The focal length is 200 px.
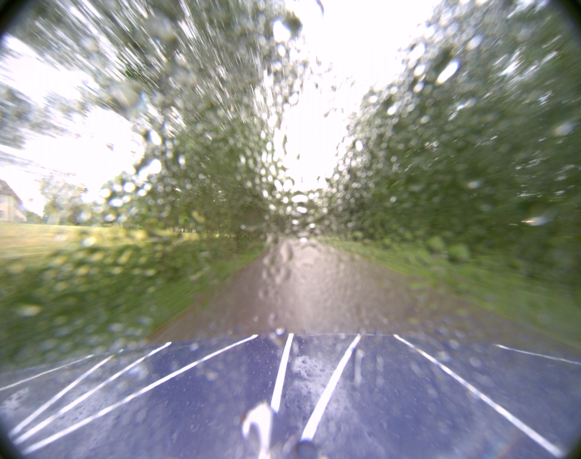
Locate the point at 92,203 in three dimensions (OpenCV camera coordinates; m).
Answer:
(-64.46, -9.24, 66.11)

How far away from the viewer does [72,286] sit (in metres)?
4.81

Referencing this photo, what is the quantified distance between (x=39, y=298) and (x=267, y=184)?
8.65 meters

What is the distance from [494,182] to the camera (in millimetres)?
12584

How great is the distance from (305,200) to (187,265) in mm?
47320

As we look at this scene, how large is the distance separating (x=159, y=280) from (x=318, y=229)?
4970cm

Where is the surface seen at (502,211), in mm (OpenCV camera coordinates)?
(9957, -936, 9650)

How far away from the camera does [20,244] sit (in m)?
11.6

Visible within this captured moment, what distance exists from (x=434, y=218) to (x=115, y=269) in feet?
50.8

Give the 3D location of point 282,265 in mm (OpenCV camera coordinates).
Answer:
(-413, 1601, 9782)

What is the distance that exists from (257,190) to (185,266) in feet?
18.7

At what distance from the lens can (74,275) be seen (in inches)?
203

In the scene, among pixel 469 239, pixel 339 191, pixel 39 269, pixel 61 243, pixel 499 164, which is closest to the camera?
pixel 39 269

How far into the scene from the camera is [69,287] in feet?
15.8

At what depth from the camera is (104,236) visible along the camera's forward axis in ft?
62.1

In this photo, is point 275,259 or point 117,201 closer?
point 275,259

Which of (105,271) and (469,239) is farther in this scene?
(469,239)

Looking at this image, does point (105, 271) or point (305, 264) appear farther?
point (305, 264)

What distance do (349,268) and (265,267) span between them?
3.73 meters

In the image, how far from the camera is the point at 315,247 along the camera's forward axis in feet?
63.8

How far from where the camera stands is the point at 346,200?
26.7 metres

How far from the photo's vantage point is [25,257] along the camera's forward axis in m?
8.30

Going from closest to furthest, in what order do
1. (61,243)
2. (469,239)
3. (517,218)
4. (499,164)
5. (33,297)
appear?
1. (33,297)
2. (517,218)
3. (469,239)
4. (61,243)
5. (499,164)
